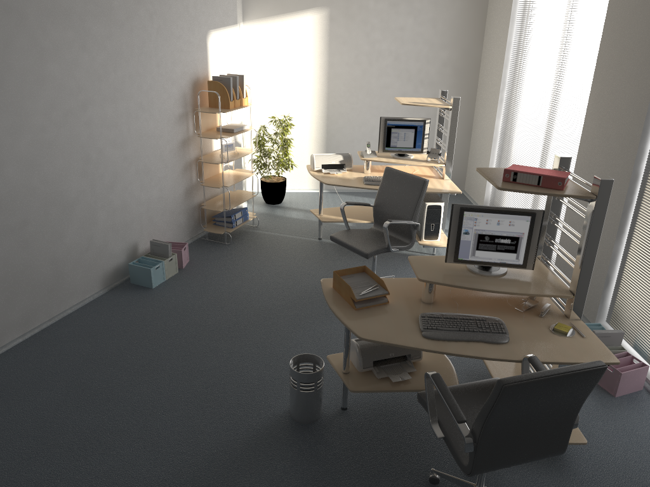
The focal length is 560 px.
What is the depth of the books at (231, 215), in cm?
614.4
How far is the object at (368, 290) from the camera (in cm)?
330.8
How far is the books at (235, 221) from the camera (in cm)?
616.1
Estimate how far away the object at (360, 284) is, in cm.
339.1
